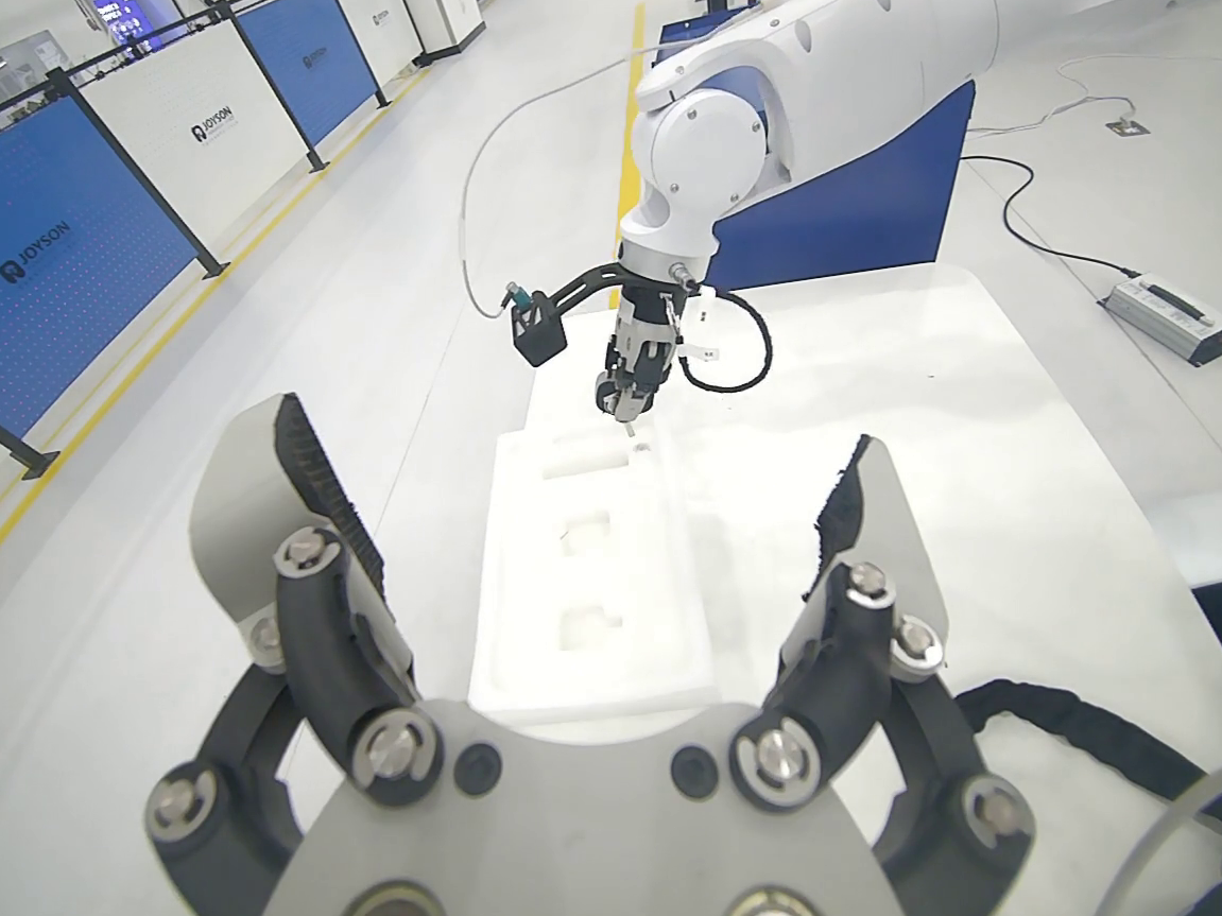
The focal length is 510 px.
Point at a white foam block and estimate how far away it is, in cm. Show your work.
Pixel: (589, 604)
Edge pixels: (482, 583), (691, 555)
Size in the image = sqrt((691 - 482)**2 + (583 - 555)**2) = 211 px
Actual size ~ 19.3 cm
Distance = focal length * actual size / size in the image = 510 * 19.3 / 211 = 46.6 cm
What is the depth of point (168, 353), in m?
2.418
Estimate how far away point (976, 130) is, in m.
2.066
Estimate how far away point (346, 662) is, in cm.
6.7
